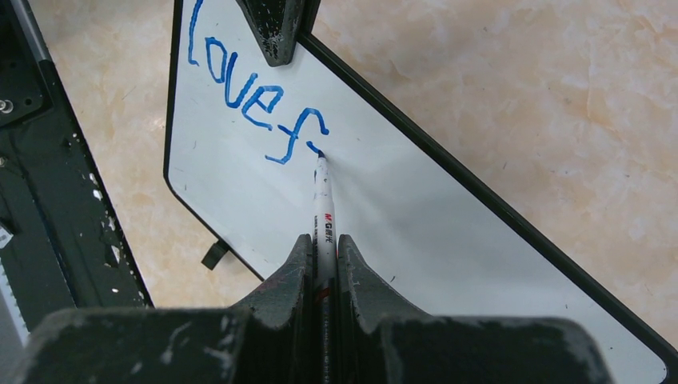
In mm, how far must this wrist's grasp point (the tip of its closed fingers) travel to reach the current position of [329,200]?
20

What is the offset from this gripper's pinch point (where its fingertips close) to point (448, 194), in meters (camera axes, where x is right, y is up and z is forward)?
(0.053, 0.021, 0.005)

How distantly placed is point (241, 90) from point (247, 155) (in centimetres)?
4.4

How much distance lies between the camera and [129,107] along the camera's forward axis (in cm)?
33.7

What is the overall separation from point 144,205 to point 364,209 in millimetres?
251

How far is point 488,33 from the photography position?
0.323m

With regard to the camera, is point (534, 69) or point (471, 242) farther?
point (534, 69)

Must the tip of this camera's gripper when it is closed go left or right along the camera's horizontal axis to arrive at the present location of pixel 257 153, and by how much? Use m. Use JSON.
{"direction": "left", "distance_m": 0.046}

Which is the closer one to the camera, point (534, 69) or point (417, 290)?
point (417, 290)

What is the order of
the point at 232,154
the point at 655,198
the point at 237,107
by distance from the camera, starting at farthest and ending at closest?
the point at 655,198 > the point at 232,154 > the point at 237,107

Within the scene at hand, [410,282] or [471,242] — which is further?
[410,282]

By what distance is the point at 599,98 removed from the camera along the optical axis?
31.7cm

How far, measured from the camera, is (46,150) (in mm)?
339

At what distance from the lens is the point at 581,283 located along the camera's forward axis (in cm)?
14.3

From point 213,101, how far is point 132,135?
0.177 meters

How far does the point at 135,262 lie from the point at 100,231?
4.6 cm

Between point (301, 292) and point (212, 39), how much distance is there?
0.520 ft

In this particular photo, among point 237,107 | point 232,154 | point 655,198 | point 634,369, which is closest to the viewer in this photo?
point 634,369

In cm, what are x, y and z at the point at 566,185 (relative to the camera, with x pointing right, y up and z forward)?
(21.0, 0.9, 31.6)

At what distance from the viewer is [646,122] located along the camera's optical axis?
31.4 centimetres

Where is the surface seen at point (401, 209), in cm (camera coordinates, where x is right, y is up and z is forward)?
(3.1, -0.7, 17.5)

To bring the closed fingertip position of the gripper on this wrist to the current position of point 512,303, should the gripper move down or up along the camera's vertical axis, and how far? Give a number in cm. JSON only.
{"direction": "down", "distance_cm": 3.3}

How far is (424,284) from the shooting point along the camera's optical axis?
0.634ft

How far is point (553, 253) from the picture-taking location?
5.62 inches

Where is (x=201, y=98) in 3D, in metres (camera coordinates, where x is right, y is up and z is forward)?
(-0.087, 0.060, 0.217)

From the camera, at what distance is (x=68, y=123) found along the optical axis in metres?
0.340

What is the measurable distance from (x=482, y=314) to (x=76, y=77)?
41.5 cm
